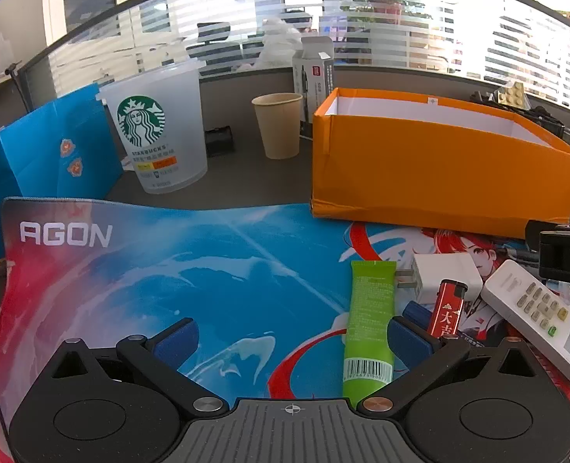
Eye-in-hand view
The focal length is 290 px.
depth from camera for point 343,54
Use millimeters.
426 mm

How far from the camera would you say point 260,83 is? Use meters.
0.471 m

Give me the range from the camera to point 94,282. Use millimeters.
253 mm

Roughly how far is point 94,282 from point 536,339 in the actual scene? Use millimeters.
404 mm

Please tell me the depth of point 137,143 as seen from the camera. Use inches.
13.3 in

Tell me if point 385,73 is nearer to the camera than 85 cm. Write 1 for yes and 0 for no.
1

